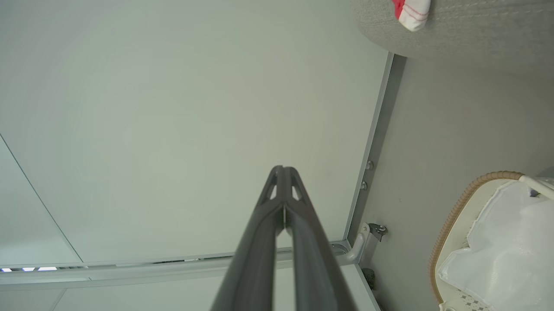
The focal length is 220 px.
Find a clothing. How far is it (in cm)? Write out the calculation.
Pixel: (409, 13)
Endpoints: (395, 15), (427, 15)
Size in the image = 427 - 395 = 32 px
True size ≈ 2.9 cm
Depth = focal length × true size / size in the image = 220 × 2.9 / 32 = 19.9 cm
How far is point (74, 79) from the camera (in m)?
0.580
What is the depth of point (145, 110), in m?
0.647
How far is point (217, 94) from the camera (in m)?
0.650
